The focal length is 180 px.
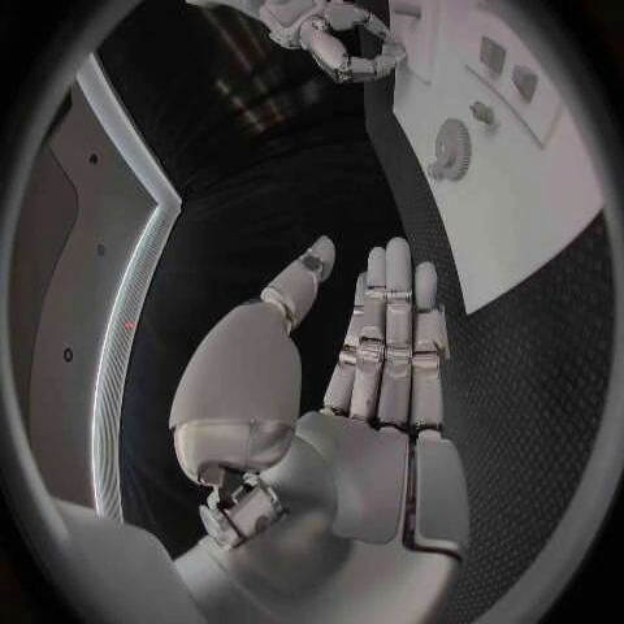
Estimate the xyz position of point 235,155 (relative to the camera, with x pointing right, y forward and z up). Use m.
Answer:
(-0.707, 1.260, 1.131)

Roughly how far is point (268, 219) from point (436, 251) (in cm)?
102.6

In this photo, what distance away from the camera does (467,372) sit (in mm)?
156

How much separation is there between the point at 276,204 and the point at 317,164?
39.5 centimetres

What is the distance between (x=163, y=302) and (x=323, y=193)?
1.311m

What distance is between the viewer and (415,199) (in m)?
0.254

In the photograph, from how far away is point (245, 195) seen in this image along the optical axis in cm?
115.1

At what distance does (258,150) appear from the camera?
49.57 inches

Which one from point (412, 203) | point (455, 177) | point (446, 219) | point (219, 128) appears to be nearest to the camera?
point (455, 177)

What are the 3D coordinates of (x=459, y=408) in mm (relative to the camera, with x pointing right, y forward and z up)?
(186, 168, -99)

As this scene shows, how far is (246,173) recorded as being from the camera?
4.028ft

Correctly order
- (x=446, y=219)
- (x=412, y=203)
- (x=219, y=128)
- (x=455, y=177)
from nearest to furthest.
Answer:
(x=455, y=177)
(x=446, y=219)
(x=412, y=203)
(x=219, y=128)

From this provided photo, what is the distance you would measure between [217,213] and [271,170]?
0.487 metres

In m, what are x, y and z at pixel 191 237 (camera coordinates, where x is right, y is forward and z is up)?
(-0.979, 1.163, 0.481)

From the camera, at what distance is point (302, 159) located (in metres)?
1.140

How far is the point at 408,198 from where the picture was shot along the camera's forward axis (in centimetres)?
28.1

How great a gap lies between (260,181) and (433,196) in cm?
130.4

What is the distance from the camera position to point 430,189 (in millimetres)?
195

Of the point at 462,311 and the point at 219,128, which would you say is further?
the point at 219,128

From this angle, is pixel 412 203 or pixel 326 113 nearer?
pixel 412 203

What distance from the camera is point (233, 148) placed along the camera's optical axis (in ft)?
3.954

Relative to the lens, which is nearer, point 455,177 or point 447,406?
point 455,177

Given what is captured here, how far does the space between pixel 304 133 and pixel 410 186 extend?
1.400m
